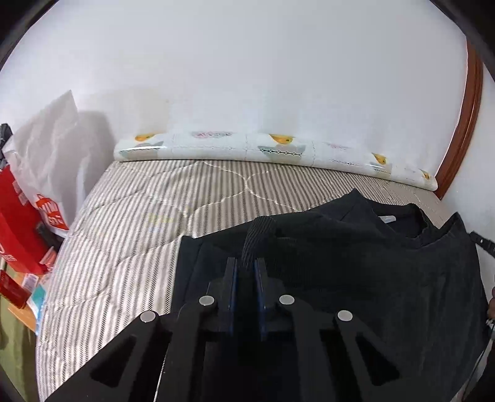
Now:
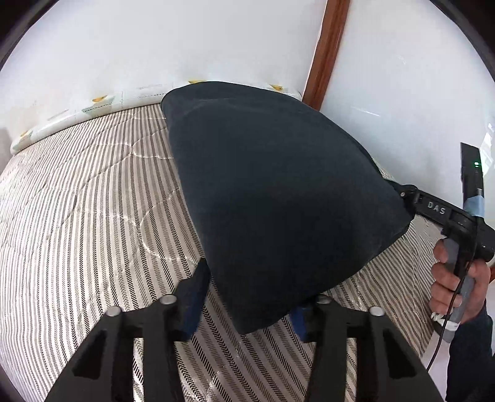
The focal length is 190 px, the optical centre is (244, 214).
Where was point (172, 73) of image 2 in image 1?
[359, 137]
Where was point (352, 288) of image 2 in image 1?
out of view
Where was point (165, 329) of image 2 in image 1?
on the gripper
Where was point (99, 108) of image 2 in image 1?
[284, 154]
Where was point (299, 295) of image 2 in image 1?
moved
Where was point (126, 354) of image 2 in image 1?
on the gripper
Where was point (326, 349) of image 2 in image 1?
on the gripper
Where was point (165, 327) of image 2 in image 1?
on the gripper
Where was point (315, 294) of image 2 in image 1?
on the gripper
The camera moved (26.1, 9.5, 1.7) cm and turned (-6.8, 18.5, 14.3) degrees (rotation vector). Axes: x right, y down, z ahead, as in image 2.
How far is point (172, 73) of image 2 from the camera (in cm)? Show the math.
In image 1: (359, 137)
Lens distortion: too large to triangulate
Estimated depth ≈ 35.0 cm
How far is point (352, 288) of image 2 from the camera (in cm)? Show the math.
In image 1: out of view, so can't triangulate
Estimated depth ≈ 14.6 cm
